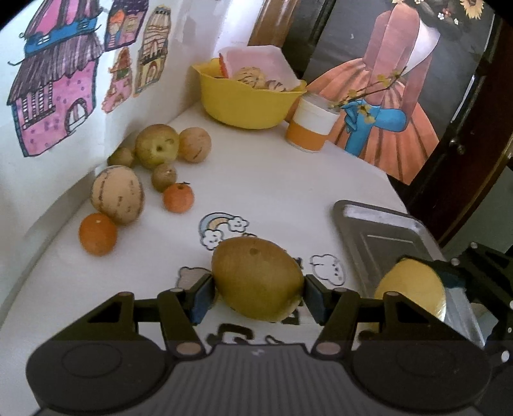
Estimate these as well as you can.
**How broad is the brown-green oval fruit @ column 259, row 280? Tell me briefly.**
It measures about 5.5 cm.

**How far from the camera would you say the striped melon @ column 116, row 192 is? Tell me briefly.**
I'd say 15.7 cm.

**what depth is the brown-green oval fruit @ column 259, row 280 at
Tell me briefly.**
It's about 12.8 cm away.

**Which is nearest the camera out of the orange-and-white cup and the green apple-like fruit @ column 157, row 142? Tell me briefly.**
Going with the green apple-like fruit.

